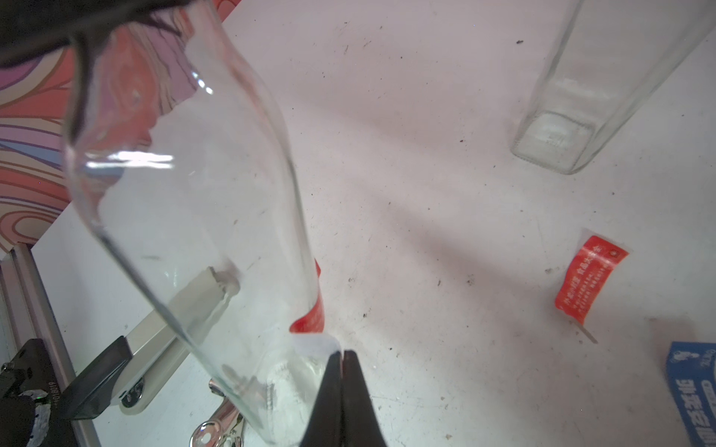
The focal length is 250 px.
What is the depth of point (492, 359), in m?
0.177
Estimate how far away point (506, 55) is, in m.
0.266
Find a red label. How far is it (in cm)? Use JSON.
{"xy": [600, 255], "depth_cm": 17.5}
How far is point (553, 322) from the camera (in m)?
0.174
